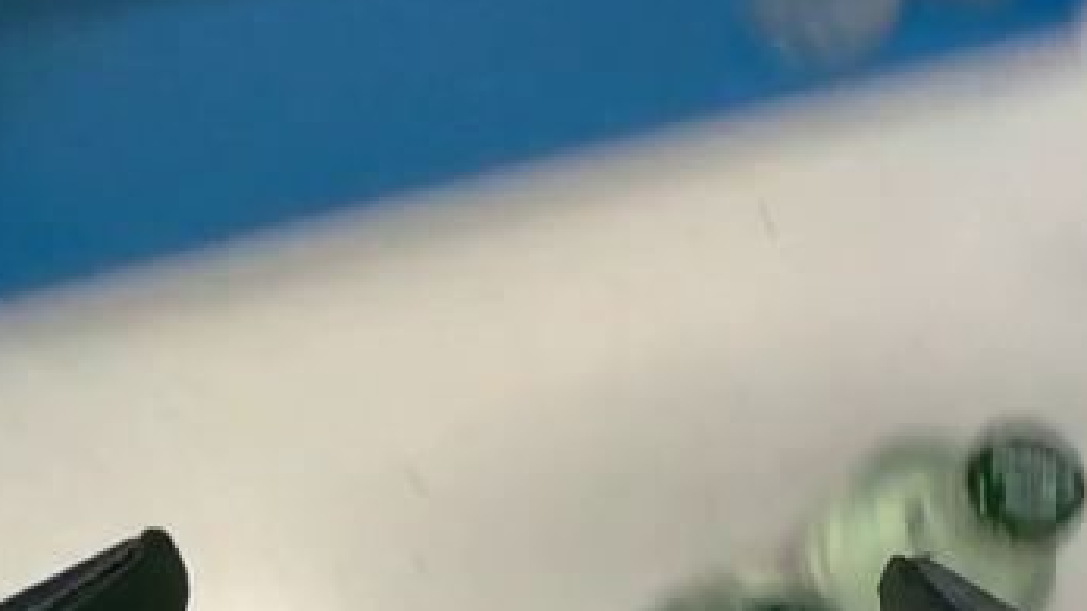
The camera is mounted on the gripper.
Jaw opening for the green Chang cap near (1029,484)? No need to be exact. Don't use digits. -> Twenty-six millimetres
